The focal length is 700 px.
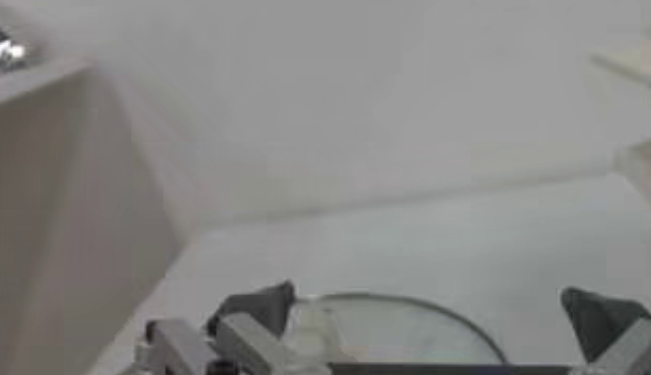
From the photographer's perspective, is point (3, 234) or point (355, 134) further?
point (3, 234)

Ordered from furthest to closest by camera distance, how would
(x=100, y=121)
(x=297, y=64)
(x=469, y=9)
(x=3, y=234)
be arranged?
(x=3, y=234), (x=100, y=121), (x=297, y=64), (x=469, y=9)

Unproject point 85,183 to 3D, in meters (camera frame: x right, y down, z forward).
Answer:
(-0.264, -0.007, 0.813)

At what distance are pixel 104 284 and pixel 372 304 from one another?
42.4 cm

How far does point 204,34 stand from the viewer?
72.8cm

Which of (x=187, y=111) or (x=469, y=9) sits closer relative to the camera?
(x=469, y=9)

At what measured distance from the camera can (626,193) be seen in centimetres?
63.2

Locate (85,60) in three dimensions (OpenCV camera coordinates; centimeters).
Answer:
(-24.9, -13.4, 75.3)

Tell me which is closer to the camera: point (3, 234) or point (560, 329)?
point (560, 329)

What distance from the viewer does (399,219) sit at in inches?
27.41

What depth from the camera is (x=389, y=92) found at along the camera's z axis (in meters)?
0.711

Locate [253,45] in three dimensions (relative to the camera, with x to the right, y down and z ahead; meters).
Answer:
(-0.073, -0.147, 0.722)

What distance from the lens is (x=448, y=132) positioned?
2.338 feet

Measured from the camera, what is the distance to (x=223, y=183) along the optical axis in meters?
0.780

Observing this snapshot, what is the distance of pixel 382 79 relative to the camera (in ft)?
2.322

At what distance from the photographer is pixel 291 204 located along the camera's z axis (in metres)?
0.772

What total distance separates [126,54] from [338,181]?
26.0 cm

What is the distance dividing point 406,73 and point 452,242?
18.7 cm

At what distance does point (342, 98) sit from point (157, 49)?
0.200 metres

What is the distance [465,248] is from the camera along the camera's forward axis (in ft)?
1.975

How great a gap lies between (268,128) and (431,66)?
7.29 inches

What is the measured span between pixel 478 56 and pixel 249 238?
29.8 centimetres

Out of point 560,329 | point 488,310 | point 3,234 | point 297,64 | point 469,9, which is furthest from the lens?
point 3,234
